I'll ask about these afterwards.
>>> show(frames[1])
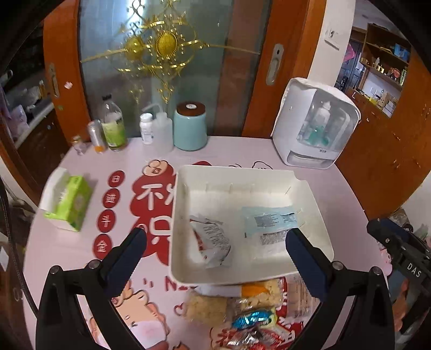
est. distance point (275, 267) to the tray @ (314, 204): 168 mm
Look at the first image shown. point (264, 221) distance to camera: 351 mm
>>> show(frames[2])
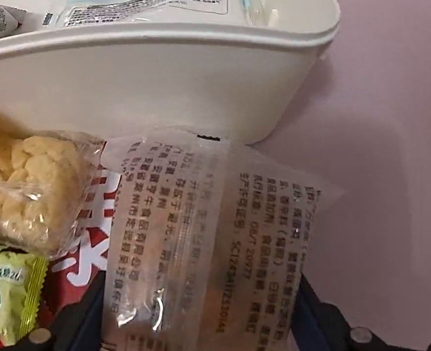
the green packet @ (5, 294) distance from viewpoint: 104 mm
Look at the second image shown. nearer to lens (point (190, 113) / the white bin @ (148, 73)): the white bin @ (148, 73)
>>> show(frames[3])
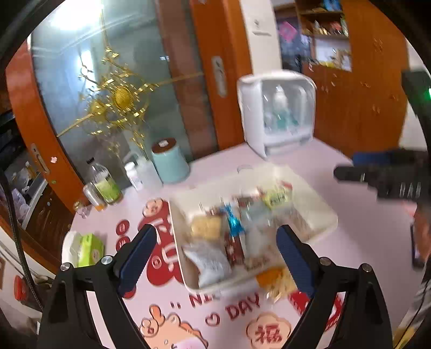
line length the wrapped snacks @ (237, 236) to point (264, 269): 126 mm
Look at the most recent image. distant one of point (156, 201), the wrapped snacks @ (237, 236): point (156, 201)
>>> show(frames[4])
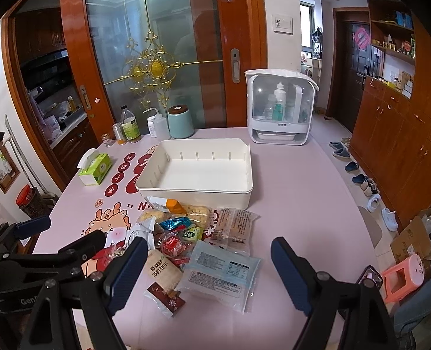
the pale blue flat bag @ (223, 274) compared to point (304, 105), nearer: the pale blue flat bag @ (223, 274)
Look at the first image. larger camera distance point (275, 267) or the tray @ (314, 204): the tray @ (314, 204)
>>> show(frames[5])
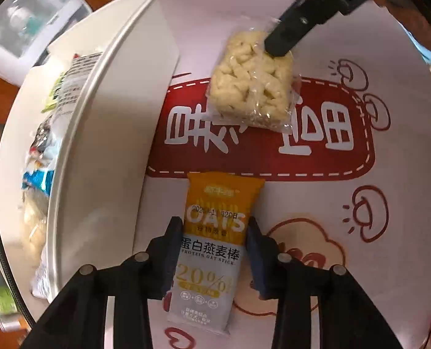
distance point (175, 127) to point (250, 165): 71 mm
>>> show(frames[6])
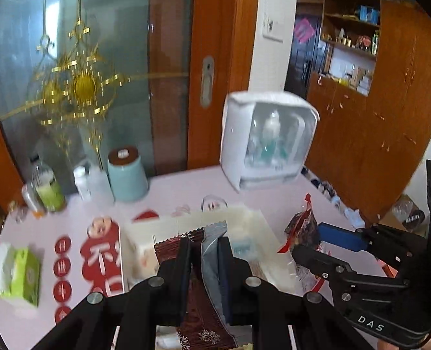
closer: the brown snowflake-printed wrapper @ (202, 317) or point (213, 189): the brown snowflake-printed wrapper @ (202, 317)
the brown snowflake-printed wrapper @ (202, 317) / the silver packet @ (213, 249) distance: 44 mm
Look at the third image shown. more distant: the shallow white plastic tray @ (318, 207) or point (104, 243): point (104, 243)
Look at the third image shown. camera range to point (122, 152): 564 mm
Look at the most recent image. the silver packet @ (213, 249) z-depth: 115 mm
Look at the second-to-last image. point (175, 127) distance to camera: 157 mm
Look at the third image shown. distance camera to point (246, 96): 485 mm
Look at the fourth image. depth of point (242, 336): 240 mm
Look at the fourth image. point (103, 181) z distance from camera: 619 mm
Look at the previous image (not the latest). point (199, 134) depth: 151 mm
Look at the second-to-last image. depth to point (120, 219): 121 mm
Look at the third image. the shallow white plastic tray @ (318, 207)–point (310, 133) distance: 362 mm
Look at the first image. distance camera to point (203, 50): 386 mm
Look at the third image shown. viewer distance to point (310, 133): 540 mm
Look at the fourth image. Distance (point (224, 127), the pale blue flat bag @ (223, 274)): 676 mm
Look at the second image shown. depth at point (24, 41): 78 mm
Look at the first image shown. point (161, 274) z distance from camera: 280 mm
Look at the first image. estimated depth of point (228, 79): 481 mm
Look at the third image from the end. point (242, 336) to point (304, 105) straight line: 717 mm
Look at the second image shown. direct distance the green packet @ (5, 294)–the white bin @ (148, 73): 114 mm
